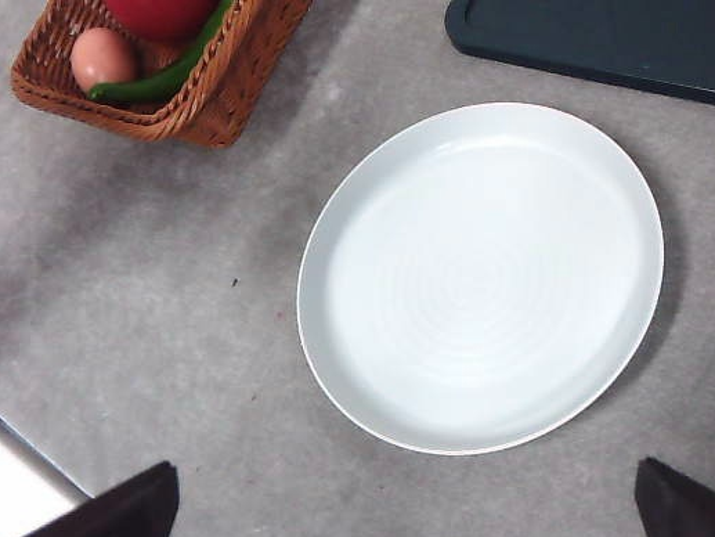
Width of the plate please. around 18.6 cm
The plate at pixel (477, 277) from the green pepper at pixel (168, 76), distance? around 25.2 cm
